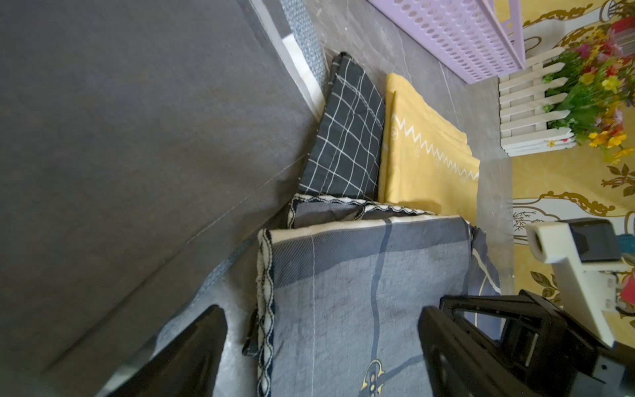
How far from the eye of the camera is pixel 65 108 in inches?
3.35

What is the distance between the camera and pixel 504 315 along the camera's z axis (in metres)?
0.201

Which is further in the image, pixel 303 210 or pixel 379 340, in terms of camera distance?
pixel 379 340

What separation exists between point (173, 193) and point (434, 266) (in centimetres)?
21.4

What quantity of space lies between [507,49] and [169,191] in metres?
0.450

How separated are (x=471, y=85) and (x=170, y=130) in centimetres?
54.0

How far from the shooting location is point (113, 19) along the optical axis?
9.6cm

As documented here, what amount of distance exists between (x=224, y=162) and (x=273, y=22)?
89 millimetres

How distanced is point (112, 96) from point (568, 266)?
0.326 meters

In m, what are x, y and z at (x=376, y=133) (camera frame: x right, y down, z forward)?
(0.052, -0.051, 0.202)

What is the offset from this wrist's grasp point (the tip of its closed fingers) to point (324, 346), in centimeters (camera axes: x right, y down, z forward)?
(0.3, 4.3, 4.8)

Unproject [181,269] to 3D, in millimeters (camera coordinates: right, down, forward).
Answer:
(-64, 34, 103)

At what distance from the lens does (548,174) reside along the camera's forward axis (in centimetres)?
62.0

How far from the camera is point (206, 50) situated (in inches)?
4.70

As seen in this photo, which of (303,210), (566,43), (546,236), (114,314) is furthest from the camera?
(566,43)

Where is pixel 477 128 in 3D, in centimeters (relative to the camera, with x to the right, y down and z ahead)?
(32.4, -12.3, 45.4)

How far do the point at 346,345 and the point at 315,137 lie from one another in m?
0.141

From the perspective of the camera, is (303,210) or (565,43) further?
(565,43)

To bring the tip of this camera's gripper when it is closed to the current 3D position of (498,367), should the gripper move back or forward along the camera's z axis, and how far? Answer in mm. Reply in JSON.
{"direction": "back", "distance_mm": 34}

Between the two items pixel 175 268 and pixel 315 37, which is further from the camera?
pixel 315 37

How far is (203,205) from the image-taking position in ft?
0.365

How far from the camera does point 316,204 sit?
5.79 inches

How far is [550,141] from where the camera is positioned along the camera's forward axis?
0.502m

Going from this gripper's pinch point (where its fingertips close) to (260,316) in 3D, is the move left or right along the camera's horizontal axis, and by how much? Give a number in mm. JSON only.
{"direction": "left", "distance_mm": 31}

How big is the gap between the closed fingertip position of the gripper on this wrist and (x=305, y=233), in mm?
44

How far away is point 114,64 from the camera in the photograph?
0.095 m

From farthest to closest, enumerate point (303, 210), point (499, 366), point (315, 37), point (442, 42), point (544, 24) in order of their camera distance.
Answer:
point (544, 24), point (442, 42), point (315, 37), point (303, 210), point (499, 366)
